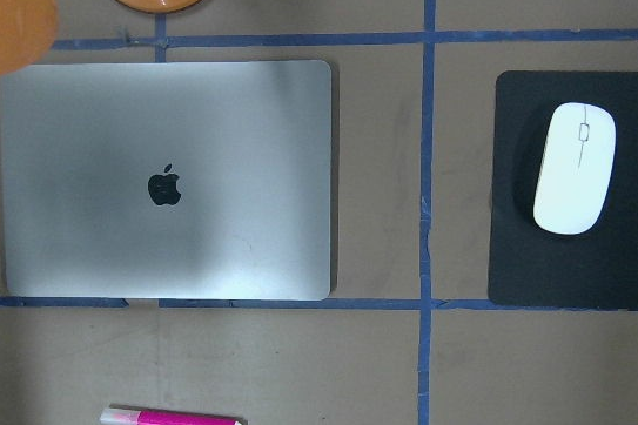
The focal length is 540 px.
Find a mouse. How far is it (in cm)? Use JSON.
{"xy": [573, 167], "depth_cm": 45.9}
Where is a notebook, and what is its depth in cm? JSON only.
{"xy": [79, 221], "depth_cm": 50.2}
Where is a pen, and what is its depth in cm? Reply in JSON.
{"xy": [170, 422], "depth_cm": 51.2}
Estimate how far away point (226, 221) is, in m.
0.496
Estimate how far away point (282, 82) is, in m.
0.484
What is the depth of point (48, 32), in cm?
29.6
